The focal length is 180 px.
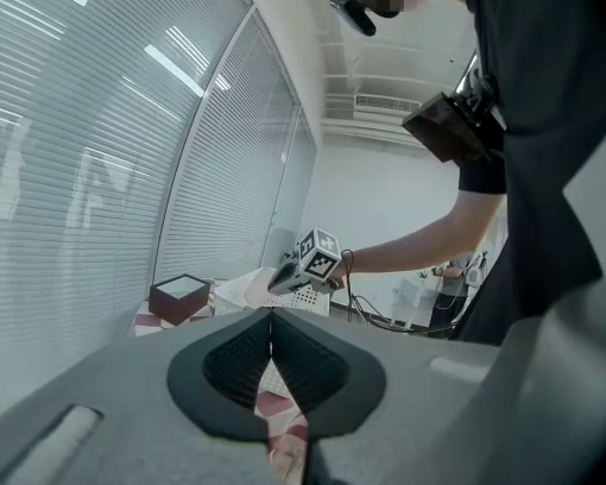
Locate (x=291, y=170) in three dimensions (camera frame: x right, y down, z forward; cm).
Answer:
(-11.0, -78.0, 184.8)

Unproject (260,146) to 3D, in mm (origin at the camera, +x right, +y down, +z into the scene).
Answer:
(-294, -697, 1165)

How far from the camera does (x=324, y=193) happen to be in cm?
282.6

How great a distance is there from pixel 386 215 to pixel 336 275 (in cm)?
257.5

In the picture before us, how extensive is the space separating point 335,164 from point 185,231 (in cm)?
263.1

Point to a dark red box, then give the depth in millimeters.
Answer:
[180, 297], 487 millimeters

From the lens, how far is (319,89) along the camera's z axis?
191.1 centimetres

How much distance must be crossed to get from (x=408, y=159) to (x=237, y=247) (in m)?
2.883

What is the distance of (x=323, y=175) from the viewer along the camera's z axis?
2.825 meters

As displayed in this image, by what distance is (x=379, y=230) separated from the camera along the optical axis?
2682 mm

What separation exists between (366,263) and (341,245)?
2.463 metres

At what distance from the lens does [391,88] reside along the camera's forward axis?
199.9 centimetres

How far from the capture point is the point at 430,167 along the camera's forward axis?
8.151ft

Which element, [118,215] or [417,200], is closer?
[118,215]

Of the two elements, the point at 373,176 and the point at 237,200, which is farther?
the point at 373,176

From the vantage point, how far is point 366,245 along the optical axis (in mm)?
2728

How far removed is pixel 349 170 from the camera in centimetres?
275.1

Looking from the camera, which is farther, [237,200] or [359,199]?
[359,199]
